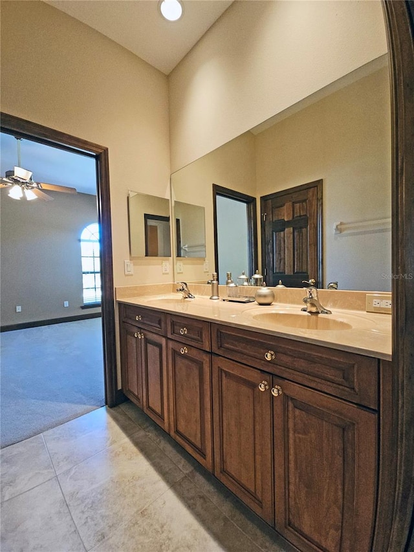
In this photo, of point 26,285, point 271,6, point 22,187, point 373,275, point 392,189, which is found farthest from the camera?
point 26,285

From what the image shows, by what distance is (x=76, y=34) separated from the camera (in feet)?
5.58

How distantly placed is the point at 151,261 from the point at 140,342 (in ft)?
2.58

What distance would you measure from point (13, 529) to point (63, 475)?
0.91 feet

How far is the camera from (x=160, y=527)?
1003mm

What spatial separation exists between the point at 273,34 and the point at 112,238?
1.70 meters

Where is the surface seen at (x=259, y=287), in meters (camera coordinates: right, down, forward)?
(0.36, 0.07, 1.58)

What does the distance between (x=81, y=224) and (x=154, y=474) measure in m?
5.68

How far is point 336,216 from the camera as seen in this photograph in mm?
1246

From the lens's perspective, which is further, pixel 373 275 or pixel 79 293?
pixel 79 293

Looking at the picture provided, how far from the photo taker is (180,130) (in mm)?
2137

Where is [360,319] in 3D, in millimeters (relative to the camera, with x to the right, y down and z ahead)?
(665, 188, 1011)

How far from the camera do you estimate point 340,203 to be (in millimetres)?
1232

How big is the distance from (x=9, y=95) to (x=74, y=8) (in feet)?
2.66

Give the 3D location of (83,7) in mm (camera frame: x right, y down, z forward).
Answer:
(-855, -1852, 1610)

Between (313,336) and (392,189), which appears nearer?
(392,189)

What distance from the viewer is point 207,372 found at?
1.13 meters

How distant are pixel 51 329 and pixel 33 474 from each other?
403 cm

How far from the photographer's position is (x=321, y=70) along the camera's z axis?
1.21m

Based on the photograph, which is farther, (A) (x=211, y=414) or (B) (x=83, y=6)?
(B) (x=83, y=6)

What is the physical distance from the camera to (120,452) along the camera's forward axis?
144 cm

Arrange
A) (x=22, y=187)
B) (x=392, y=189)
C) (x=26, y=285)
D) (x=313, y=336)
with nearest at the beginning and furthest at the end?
(x=392, y=189)
(x=313, y=336)
(x=22, y=187)
(x=26, y=285)

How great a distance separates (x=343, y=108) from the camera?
118cm
